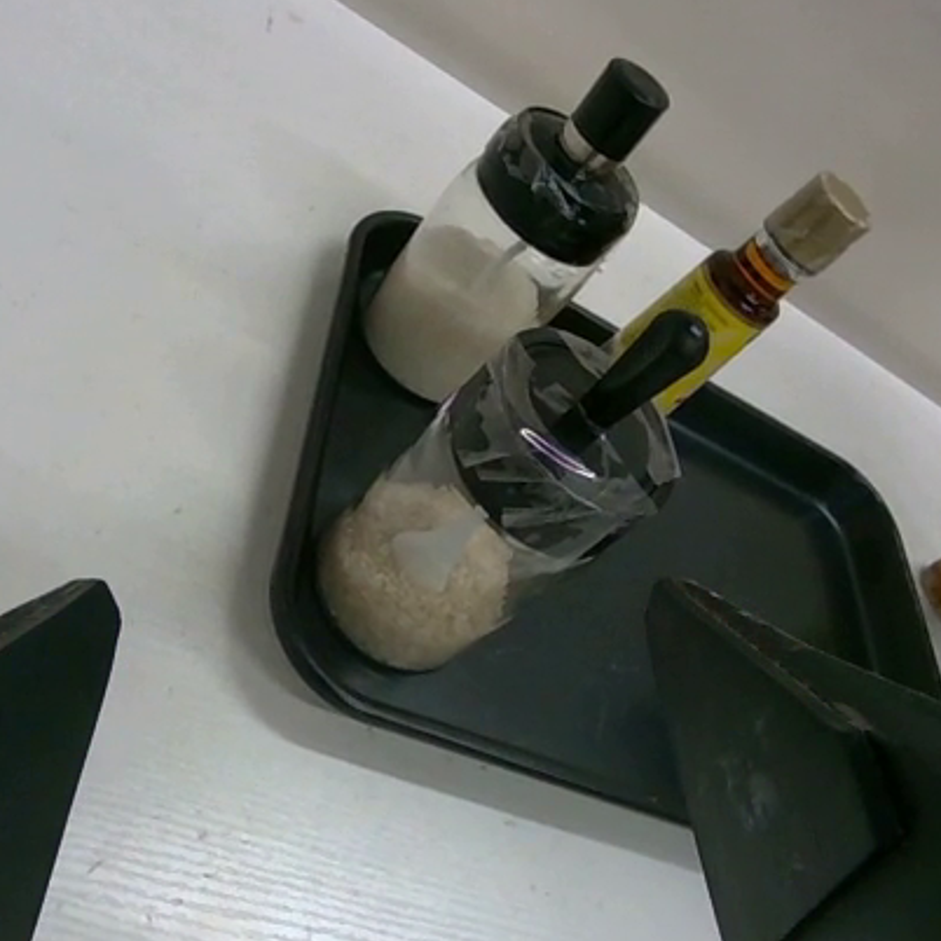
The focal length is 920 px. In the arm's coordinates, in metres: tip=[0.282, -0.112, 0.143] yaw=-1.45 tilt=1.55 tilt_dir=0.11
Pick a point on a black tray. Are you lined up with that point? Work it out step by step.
Black tray: pixel (775, 523)
Where the gripper would land, going straight down: (120, 825)
Gap right in the picture: about 0.308 m
Gap up in the picture: about 0.207 m
Picture right, in the arm's axes = (cos(yaw), sin(yaw)) = (cos(-1.45), sin(-1.45)) = (0.121, -0.993)
Picture up, in the arm's axes = (-sin(yaw), cos(yaw)) = (0.993, 0.121)
Move = gap right * picture right + gap up * picture up = 0.308 * (0.121, -0.993) + 0.207 * (0.993, 0.121) = (0.243, -0.281) m
New position = tip + move = (0.282, -0.112) + (0.243, -0.281) = (0.525, -0.393) m
Length of the move = sqrt(0.243^2 + (-0.281)^2) = 0.371 m
Lined up (within 0.02 m)? 0.371 >= 0.02, so no
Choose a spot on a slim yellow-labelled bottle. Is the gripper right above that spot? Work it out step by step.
Slim yellow-labelled bottle: pixel (733, 289)
Where the gripper would land, going straight down: (120, 825)
Gap right in the picture: about 0.162 m
Gap up in the picture: about 0.199 m
Picture right, in the arm's axes = (cos(yaw), sin(yaw)) = (cos(-1.45), sin(-1.45)) = (0.121, -0.993)
Picture up, in the arm's axes = (-sin(yaw), cos(yaw)) = (0.993, 0.121)
Move = gap right * picture right + gap up * picture up = 0.162 * (0.121, -0.993) + 0.199 * (0.993, 0.121) = (0.217, -0.137) m
New position = tip + move = (0.282, -0.112) + (0.217, -0.137) = (0.499, -0.249) m
Length of the move = sqrt(0.217^2 + (-0.137)^2) = 0.257 m
Lined up (within 0.02 m)? 0.257 >= 0.02, so no
